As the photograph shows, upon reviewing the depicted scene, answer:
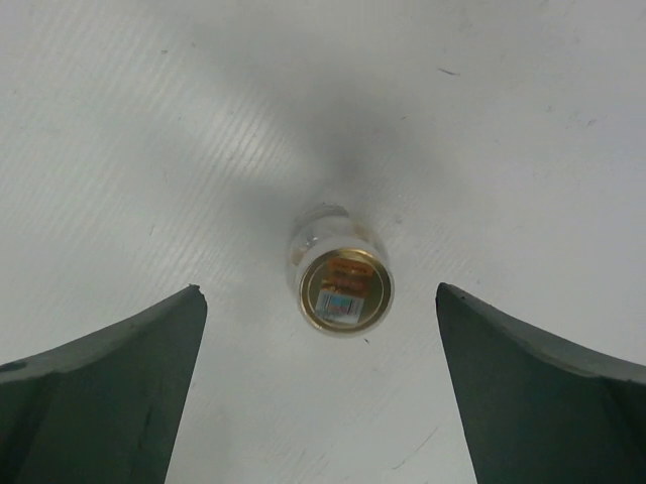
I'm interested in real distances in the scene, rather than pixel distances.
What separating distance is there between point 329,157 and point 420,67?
74 mm

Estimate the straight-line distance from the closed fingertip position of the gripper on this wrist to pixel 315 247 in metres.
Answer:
0.020

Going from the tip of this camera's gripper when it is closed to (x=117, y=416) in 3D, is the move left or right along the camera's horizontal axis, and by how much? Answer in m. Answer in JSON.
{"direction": "left", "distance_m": 0.044}

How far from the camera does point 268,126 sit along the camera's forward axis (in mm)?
229

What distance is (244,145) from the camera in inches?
9.09

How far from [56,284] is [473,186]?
0.876 ft

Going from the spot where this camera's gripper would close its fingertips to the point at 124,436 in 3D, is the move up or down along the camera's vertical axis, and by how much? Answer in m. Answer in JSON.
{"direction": "down", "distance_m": 0.025}

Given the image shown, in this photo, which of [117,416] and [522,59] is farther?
[522,59]

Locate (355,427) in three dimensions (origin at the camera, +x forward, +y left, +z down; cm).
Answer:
(27.9, -2.3, 12.8)

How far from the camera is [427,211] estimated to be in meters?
0.247

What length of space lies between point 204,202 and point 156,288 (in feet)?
0.209

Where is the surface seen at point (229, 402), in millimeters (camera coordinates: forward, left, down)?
(268, 65, 107)

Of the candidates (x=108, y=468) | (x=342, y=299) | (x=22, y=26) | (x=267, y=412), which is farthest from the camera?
(x=267, y=412)

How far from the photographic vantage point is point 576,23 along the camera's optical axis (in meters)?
0.227

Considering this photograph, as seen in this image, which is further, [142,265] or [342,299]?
[142,265]

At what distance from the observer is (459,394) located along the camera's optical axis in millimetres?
126

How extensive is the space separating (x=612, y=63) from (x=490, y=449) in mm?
245

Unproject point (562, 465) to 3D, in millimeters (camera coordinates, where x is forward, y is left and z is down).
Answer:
(73, -45, 41)

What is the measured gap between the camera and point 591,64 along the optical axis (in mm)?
232

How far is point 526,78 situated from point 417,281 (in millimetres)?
139

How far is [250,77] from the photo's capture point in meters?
0.222

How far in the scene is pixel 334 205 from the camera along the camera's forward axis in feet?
0.795

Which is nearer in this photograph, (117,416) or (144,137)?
(117,416)

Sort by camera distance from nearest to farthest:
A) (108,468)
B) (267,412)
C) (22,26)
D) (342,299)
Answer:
(108,468), (342,299), (22,26), (267,412)

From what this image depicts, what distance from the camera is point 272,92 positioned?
225 millimetres

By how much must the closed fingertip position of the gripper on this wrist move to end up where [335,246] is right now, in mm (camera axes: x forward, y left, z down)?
(8, -6, -18)

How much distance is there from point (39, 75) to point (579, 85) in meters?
0.311
